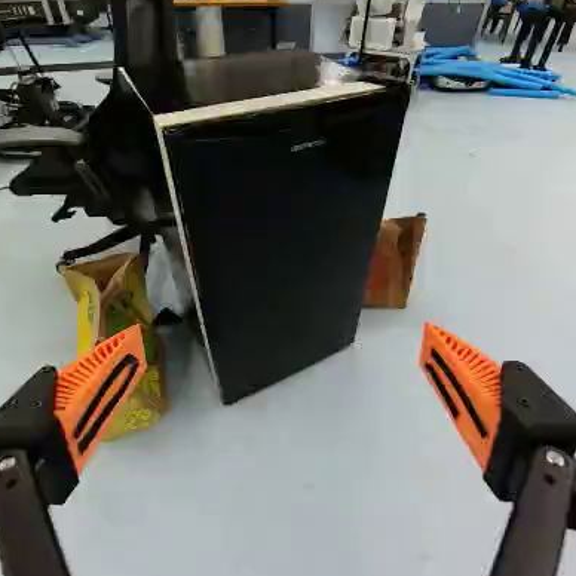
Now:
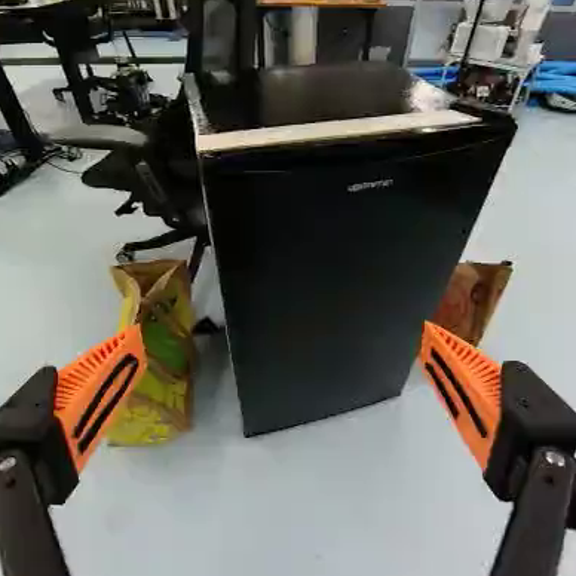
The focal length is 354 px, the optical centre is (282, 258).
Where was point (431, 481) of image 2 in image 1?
[390, 405]
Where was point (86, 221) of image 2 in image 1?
[11, 240]
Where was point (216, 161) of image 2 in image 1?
[178, 134]
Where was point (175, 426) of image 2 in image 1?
[156, 410]
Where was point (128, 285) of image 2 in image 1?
[82, 286]
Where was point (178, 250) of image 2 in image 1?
[126, 247]
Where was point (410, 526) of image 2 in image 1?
[379, 443]
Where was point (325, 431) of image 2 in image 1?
[295, 385]
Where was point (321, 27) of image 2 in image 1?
[226, 26]
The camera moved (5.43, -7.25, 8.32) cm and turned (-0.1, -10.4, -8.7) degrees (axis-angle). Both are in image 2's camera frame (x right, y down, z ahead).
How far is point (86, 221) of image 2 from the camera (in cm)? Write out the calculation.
Same point in image 1: (11, 240)
Lens distortion: small
Corrected for the turn = (11, 240) rotated by (0.1, 10.4, 8.7) degrees = (106, 209)
Parallax in x = 106 - 86 = 20 px
Pixels from centre = 106 - 282 = -176 px
Depth = (focal length * move right - pixels from centre * move ahead) / parallax = (354 * 5.43 - (-176) * 8.32) / 20 = (1922.22 - (-1464.32)) / 20 = 3386.54 / 20 = 169.3 cm
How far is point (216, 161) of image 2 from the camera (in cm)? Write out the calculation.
Same point in image 1: (178, 134)
Lens distortion: small
Corrected for the turn = (178, 134) rotated by (0.1, 10.4, 8.7) degrees = (264, 128)
Parallax in x = 264 - 216 = 48 px
Pixels from centre = 264 - 282 = -18 px
Depth = (focal length * move right - pixels from centre * move ahead) / parallax = (354 * 5.43 - (-18) * 8.32) / 48 = (1922.22 - (-149.76)) / 48 = 2071.98 / 48 = 43.2 cm
